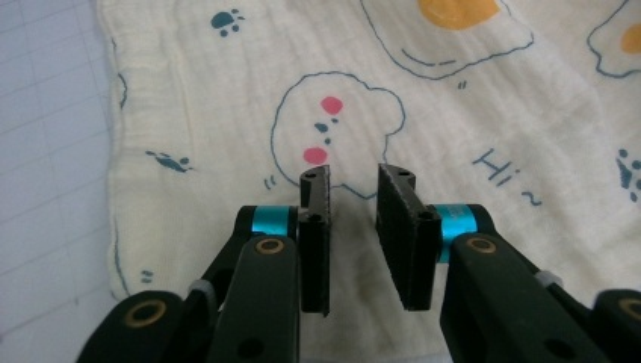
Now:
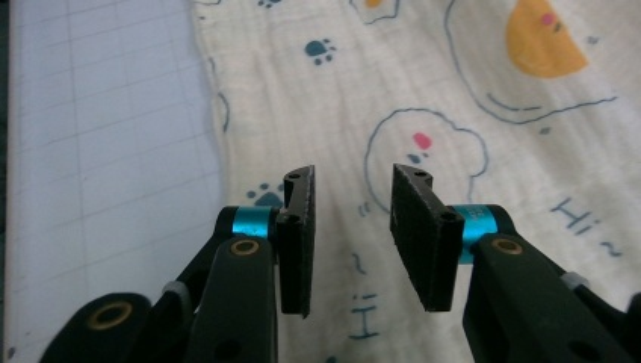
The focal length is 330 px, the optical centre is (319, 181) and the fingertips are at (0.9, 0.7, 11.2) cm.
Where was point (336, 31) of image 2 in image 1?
[246, 1]
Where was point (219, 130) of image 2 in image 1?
[117, 108]
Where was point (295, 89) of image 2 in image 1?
[200, 65]
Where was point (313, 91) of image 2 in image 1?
[219, 64]
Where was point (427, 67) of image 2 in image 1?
[338, 26]
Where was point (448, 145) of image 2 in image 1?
[360, 107]
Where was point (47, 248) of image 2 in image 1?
out of view
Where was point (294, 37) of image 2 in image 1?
[200, 10]
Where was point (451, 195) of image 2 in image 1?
[364, 158]
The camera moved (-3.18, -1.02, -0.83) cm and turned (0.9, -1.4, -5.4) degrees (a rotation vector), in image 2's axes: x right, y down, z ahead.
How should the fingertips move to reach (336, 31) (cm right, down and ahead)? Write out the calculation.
Match in image 1: (246, 1)
Lens distortion: small
Corrected for the turn = (246, 1) rotated by (-0.9, 1.4, 5.4) degrees = (272, 3)
Parallax in x = 272 - 336 = -64 px
Pixels from centre = 272 - 319 = -47 px
Depth = (focal length * move right - pixels from centre * move ahead) / parallax = (330 * (-3.18) - (-47) * (-0.83)) / (-64) = (-1049.4 - 39.01) / (-64) = -1088.41 / (-64) = 17.0 cm
Right of the camera = (x - centre x) * depth / focal length = (336 - 319) * 17.0 / 330 = 0.9 cm
Down from the camera = (y - centre y) * depth / focal length = (31 - 181) * 17.0 / 330 = -7.7 cm
Offset = (right, down, depth) - fingertips = (0.9, -7.7, 17.0) - (0.9, 0.7, 11.2) = (0.0, -8.4, 5.8) cm
Between the fingers? no
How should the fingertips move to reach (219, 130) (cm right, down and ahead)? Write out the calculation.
Match in image 1: (117, 108)
Lens distortion: small
Corrected for the turn = (117, 108) rotated by (-0.9, 1.4, 5.4) degrees = (136, 96)
Parallax in x = 136 - 219 = -83 px
Pixels from centre = 136 - 319 = -183 px
Depth = (focal length * move right - pixels from centre * move ahead) / parallax = (330 * (-3.18) - (-183) * (-0.83)) / (-83) = (-1049.4 - 151.89) / (-83) = -1201.29 / (-83) = 14.5 cm
Right of the camera = (x - centre x) * depth / focal length = (219 - 319) * 14.5 / 330 = -4.4 cm
Down from the camera = (y - centre y) * depth / focal length = (130 - 181) * 14.5 / 330 = -2.2 cm
Offset = (right, down, depth) - fingertips = (-4.4, -2.2, 14.5) - (0.9, 0.7, 11.2) = (-5.3, -2.9, 3.3) cm
Between the fingers? no
